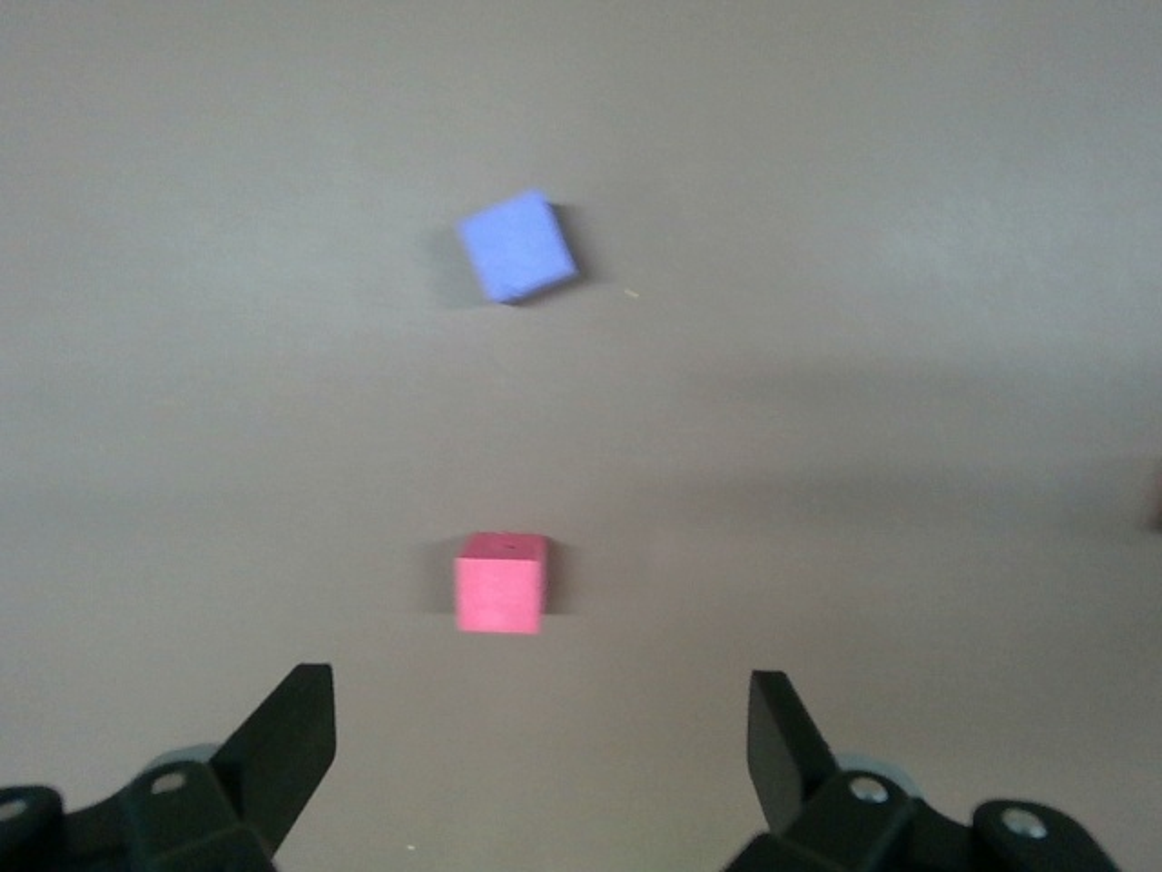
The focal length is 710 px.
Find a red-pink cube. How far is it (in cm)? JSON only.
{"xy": [500, 585], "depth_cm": 52.7}
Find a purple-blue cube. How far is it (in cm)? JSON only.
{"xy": [518, 247], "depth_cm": 47.9}
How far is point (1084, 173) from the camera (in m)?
0.515
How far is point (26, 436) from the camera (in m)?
0.573
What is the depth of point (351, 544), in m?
0.584
